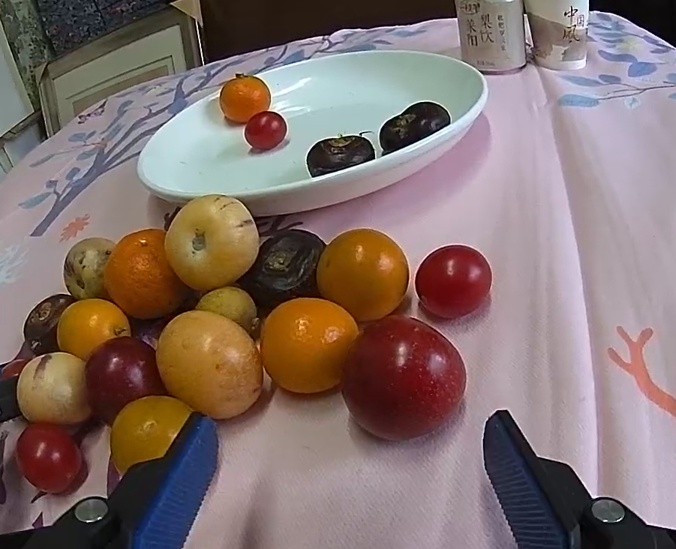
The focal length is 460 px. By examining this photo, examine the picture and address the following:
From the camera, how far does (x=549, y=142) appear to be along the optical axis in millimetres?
279

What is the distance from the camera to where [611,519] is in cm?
6.4

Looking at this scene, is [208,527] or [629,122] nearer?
[208,527]

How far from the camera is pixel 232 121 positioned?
1.279 ft

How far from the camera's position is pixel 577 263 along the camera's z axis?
19.0 cm

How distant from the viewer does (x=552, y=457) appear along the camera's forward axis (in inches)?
5.15

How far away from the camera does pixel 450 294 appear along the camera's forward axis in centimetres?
17.7

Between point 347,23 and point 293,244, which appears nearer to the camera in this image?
point 293,244

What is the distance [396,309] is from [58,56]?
1.70 m

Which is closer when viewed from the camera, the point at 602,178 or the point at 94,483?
the point at 94,483

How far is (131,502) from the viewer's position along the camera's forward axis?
0.08 meters

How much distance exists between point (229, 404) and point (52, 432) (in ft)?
0.29

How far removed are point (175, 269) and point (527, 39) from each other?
0.42 meters

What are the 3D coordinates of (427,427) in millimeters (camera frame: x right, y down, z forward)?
(28, 48, 138)

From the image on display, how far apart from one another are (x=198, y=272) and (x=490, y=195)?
161 millimetres

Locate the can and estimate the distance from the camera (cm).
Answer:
(491, 25), 36.3 cm

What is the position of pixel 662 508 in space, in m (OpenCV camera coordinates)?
(0.101, 0.072, 0.103)

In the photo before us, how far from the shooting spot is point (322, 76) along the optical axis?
41.1 cm
